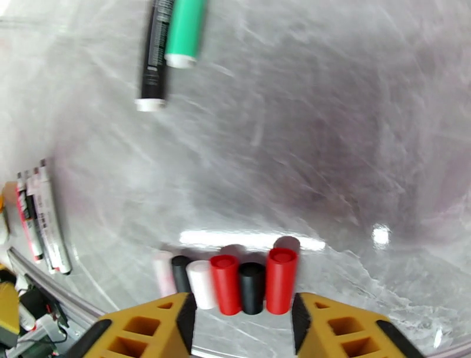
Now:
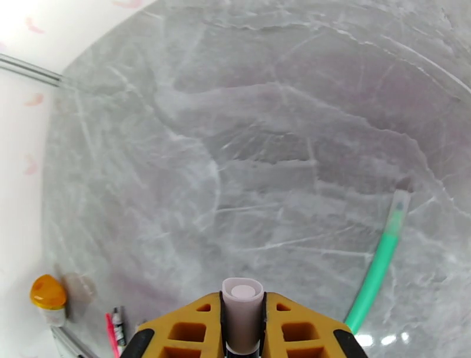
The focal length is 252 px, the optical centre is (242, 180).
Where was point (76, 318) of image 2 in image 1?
[11, 224]
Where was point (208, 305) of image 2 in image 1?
on the gripper
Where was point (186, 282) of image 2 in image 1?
[51, 93]
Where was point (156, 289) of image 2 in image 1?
[36, 122]
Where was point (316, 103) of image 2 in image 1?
out of view
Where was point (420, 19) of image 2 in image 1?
out of view
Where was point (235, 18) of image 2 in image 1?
out of view
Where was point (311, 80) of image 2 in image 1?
out of view
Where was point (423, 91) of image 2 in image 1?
out of view
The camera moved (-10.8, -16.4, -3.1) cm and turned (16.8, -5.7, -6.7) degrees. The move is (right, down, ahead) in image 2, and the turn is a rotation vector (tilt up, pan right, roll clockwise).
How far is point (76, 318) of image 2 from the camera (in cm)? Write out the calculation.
Match in image 1: (11, 224)
Lens distortion: too large to triangulate
Estimated depth ≈ 37.6 cm
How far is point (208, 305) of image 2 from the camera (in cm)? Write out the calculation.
Match in image 1: it moves with the camera, so can't triangulate
Estimated depth ≈ 7.8 cm
